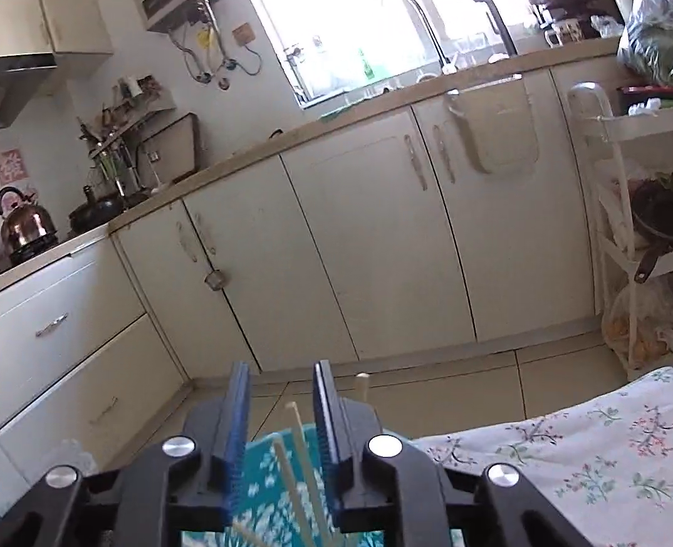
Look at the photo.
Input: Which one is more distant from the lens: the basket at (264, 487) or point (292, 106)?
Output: Point (292, 106).
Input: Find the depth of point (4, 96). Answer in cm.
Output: Around 101.1 cm.
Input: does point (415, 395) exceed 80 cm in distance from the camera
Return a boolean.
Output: True
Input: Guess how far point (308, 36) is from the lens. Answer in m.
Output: Around 1.367 m.
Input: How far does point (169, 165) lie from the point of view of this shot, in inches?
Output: Around 60.5 in.
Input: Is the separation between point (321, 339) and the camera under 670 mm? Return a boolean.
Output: False
